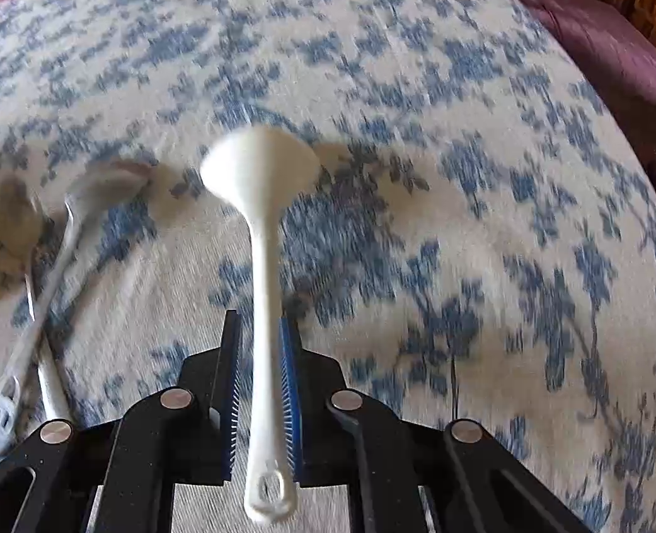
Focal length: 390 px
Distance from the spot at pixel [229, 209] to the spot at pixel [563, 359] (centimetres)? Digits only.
16.1
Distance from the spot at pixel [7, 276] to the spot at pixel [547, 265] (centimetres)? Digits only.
25.8
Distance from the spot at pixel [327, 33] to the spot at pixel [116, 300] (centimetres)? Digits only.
23.9
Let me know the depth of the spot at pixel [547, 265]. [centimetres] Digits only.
16.3
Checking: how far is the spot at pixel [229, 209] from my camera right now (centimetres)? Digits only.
16.7
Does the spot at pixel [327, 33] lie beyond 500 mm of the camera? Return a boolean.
False
